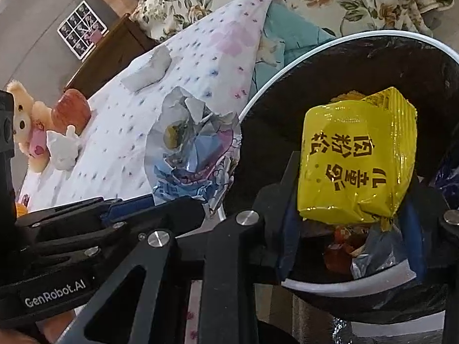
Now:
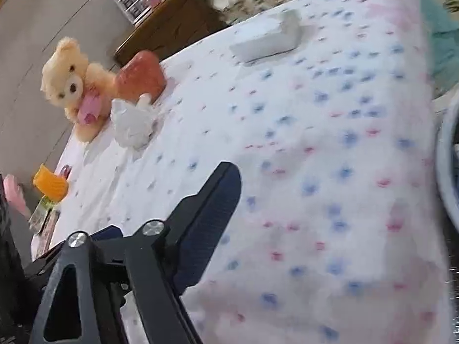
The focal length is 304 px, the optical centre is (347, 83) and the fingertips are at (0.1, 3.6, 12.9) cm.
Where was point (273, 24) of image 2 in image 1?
[146, 59]
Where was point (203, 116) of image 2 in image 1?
[105, 139]
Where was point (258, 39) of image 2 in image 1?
[135, 73]
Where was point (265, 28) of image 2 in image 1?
[141, 64]
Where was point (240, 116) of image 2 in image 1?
[122, 135]
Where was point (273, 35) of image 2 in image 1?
[144, 69]
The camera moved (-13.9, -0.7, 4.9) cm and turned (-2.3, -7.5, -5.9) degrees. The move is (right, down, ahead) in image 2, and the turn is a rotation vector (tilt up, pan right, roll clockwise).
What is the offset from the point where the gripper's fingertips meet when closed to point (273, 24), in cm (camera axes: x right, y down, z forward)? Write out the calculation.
Same point in image 1: (146, 59)
Lens distortion: too large to triangulate
Estimated depth ≈ 33.5 cm
Right of the camera ≈ -8.4 cm
Down from the camera ≈ -6.7 cm
Offset = (right, down, depth) − fingertips = (-8.4, -6.7, 33.5) − (0.1, 3.6, 12.9) = (-8.5, -10.3, 20.6) cm
Between the fingers? no
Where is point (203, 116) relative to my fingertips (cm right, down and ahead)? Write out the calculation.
Same point in image 1: (105, 139)
Lens distortion: too large to triangulate
Estimated depth ≈ 31.9 cm
Right of the camera ≈ -16.5 cm
Down from the camera ≈ 3.9 cm
Offset = (right, down, depth) − fingertips = (-16.5, 3.9, 31.9) − (0.1, 3.6, 12.9) = (-16.6, 0.3, 19.0) cm
Between the fingers? no
